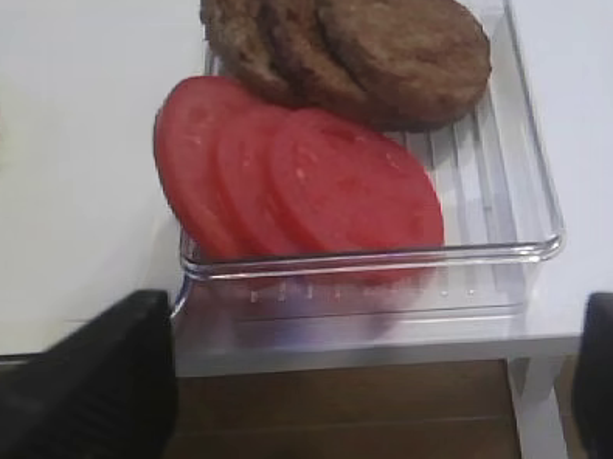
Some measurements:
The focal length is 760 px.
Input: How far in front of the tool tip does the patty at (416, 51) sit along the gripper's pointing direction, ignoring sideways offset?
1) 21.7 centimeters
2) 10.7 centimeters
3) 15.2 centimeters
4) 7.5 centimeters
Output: 1
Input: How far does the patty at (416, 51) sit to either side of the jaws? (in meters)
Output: right by 0.018 meters
